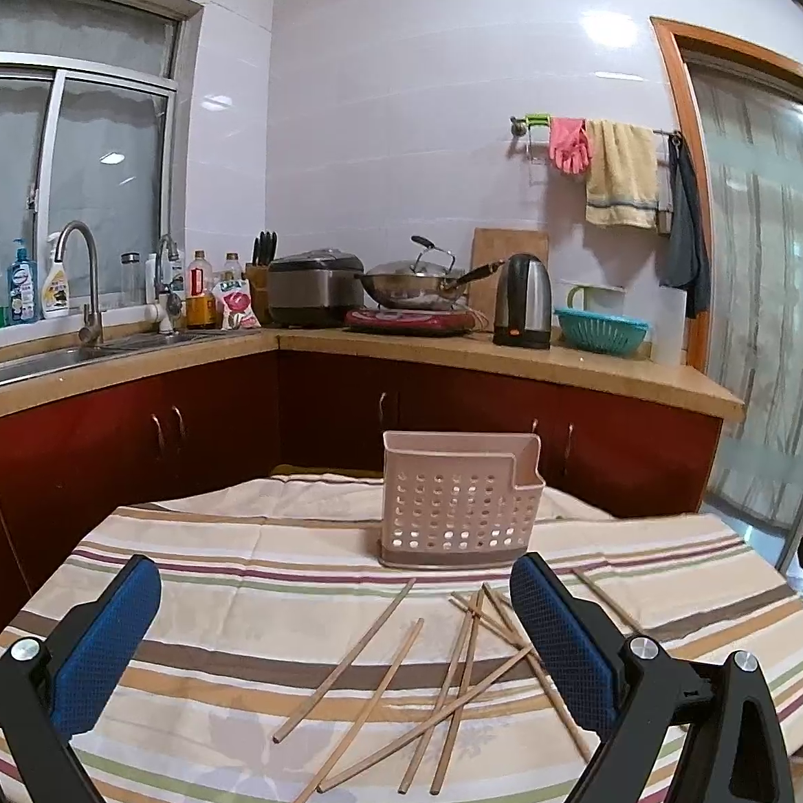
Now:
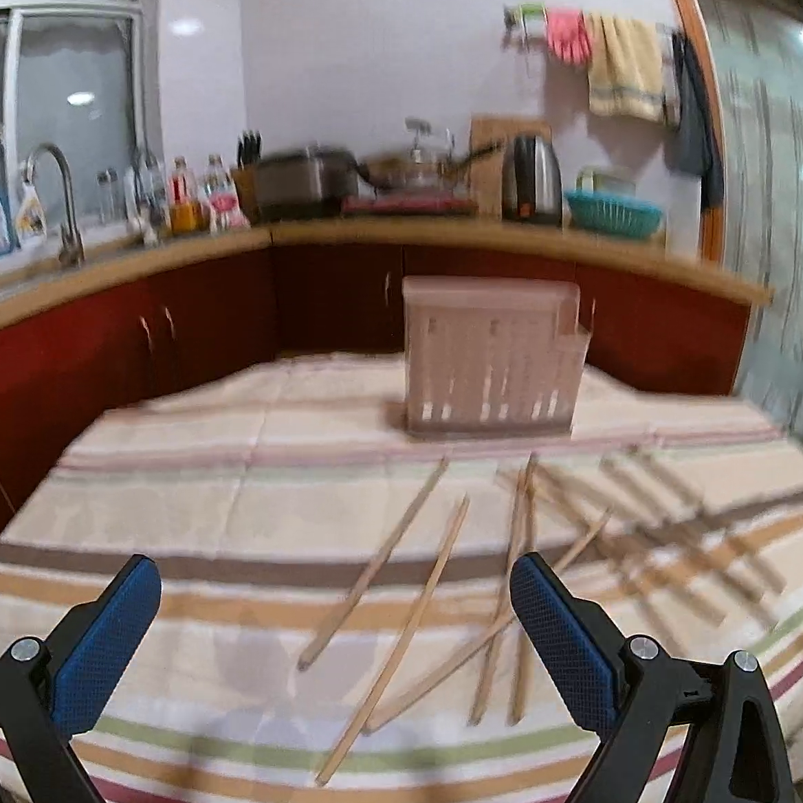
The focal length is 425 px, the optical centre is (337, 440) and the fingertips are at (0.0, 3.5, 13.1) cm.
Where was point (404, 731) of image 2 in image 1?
[347, 794]
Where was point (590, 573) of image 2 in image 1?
[519, 685]
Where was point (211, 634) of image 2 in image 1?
[207, 712]
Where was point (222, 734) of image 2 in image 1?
[210, 784]
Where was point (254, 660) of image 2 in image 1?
[239, 733]
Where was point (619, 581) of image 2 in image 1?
[545, 692]
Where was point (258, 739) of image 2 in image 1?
[238, 790]
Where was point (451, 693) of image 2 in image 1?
[386, 770]
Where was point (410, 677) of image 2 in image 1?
[357, 755]
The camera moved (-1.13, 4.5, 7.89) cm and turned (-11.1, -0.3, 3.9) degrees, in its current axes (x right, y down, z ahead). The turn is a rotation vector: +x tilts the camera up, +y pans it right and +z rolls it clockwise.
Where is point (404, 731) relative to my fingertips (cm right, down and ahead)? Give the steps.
Match in image 1: (347, 794)
Lens distortion: too large to triangulate
Depth: about 18.1 cm
Right of the camera: about 3.5 cm
Down from the camera: about 15.1 cm
From the fingertips = (right, down, depth) - fingertips = (3.5, 15.1, 18.1) - (0.0, 3.5, 13.1) = (3.5, 11.6, 5.0) cm
Would the fingertips close on that exact spot? no
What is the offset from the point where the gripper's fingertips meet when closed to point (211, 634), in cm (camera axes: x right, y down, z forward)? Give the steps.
Match in image 1: (207, 712)
Lens distortion: too large to triangulate
Depth: about 23.9 cm
Right of the camera: about -7.9 cm
Down from the camera: about 12.2 cm
From the fingertips = (right, down, depth) - fingertips = (-7.9, 12.2, 23.9) - (0.0, 3.5, 13.1) = (-7.9, 8.7, 10.8) cm
Would the fingertips close on that exact spot? no
